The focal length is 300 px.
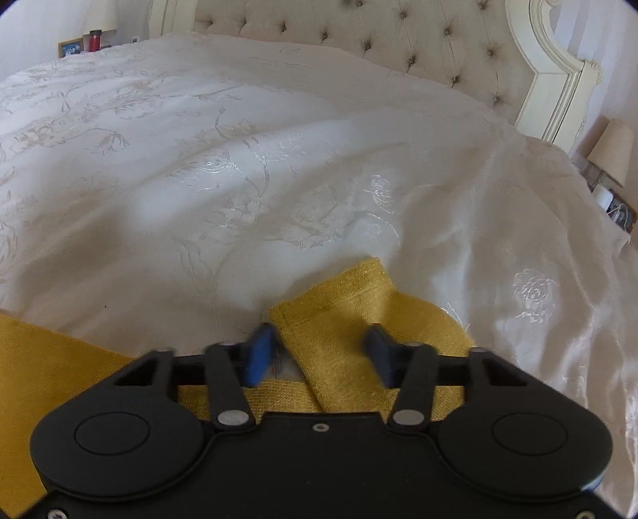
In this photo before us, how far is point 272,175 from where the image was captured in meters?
0.251

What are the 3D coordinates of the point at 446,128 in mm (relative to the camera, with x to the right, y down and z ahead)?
(222, -238, 457)

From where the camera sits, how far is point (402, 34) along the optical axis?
77.5 centimetres

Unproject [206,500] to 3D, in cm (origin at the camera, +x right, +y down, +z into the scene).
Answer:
(-1.8, 3.8, 3.4)

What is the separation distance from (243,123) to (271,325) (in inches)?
9.92

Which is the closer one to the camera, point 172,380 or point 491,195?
point 172,380

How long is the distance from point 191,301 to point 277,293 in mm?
47

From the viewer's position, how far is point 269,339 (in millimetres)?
120

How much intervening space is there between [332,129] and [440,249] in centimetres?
19.9

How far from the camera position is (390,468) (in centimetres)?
4.3

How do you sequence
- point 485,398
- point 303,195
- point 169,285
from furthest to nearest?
point 303,195, point 169,285, point 485,398

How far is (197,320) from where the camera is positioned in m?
0.138

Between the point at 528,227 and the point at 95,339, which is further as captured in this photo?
the point at 528,227

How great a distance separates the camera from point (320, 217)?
0.720 feet

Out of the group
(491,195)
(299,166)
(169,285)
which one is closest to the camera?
(169,285)

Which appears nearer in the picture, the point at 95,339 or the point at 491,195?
the point at 95,339

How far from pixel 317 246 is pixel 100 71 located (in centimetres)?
68.2

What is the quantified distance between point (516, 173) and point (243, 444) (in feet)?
1.702

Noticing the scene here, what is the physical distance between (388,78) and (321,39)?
0.484 m

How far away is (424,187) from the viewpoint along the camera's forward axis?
304mm

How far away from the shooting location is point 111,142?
23.4 centimetres

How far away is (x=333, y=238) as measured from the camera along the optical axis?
0.206 metres

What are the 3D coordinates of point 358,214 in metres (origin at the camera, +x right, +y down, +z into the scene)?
(0.030, -0.039, 0.236)
